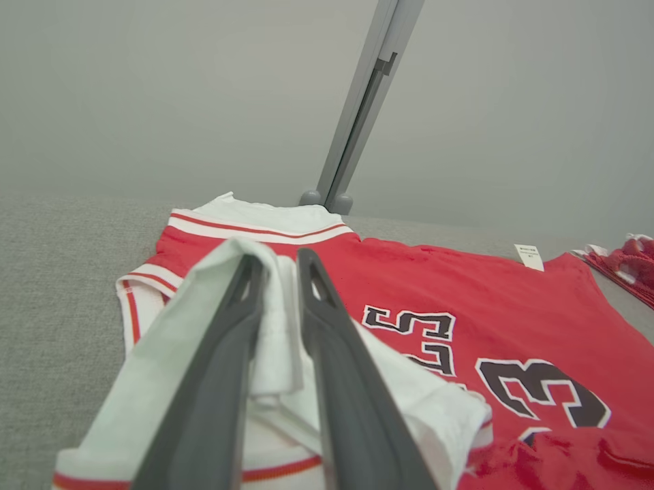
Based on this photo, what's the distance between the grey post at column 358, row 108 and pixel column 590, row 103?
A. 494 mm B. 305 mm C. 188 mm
A
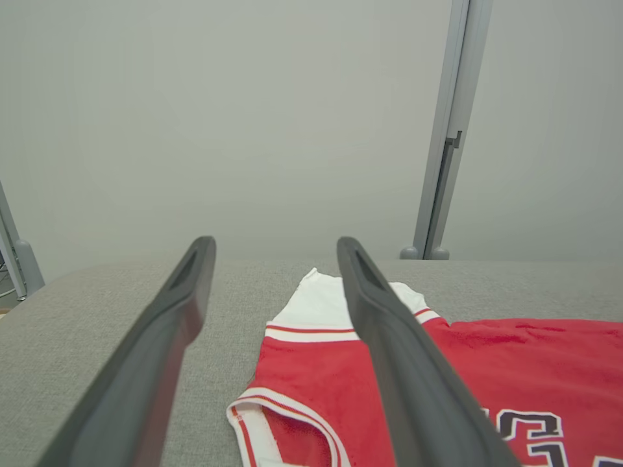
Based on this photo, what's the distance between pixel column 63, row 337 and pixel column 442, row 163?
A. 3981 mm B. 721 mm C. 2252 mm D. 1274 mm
B
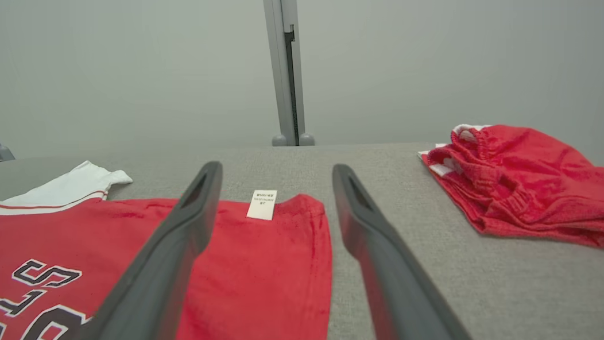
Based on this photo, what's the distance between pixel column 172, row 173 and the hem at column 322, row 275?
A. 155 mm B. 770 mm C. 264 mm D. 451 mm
C
